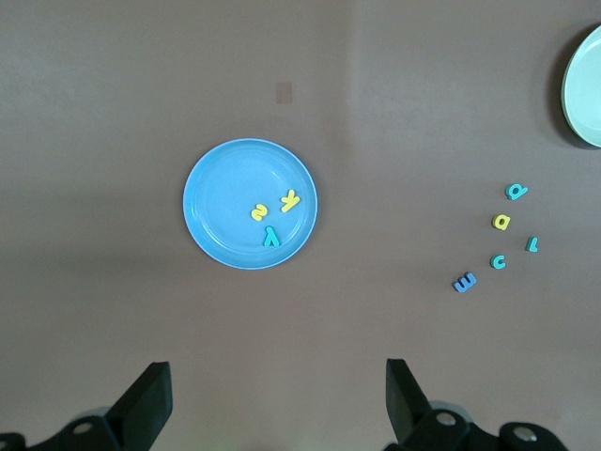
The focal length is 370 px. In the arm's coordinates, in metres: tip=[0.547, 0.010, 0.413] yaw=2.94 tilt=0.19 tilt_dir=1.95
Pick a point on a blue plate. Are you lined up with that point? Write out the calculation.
Blue plate: at (247, 173)
Spot straight below the gripper: (268, 205)
Gap right in the image ≈ -0.030 m
Gap up in the image ≈ 0.050 m
Image right, in the arm's axes = (cos(yaw), sin(yaw)) = (cos(2.94), sin(2.94)) = (-0.980, 0.200)
Image up, in the arm's axes = (-sin(yaw), cos(yaw)) = (-0.200, -0.980)
Move = gap right × image right + gap up × image up = -0.030 × (-0.980, 0.200) + 0.050 × (-0.200, -0.980) = (0.019, -0.055) m
Goal = tip + move = (0.547, 0.010) + (0.019, -0.055) = (0.566, -0.045) m
Distance to move = √(0.019² + (-0.055)²) = 0.058 m
Lined up (within 0.02 m)? 0.058 ≥ 0.02, so no
